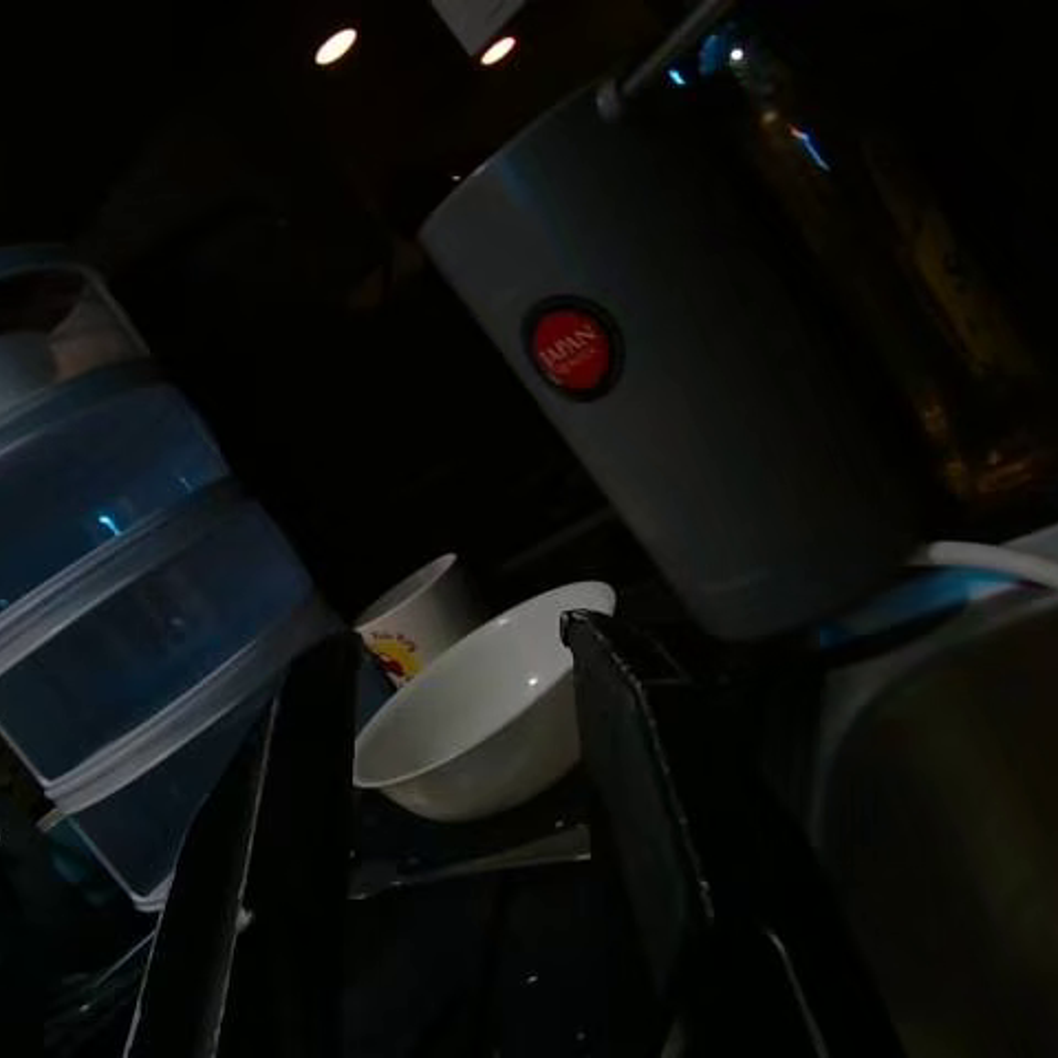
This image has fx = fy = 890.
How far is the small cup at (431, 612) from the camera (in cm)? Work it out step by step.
Physical span ≈ 7.6 cm
Edges: (376, 652), (467, 587)
Apparent span = √((467 − 376)² + (652 − 587)²) = 112 px
Depth = focal length × physical span ÷ apparent span = 890 × 7.6 ÷ 112 = 60.4 cm
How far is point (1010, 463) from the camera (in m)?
0.392
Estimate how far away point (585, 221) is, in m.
0.365
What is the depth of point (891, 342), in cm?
38.8
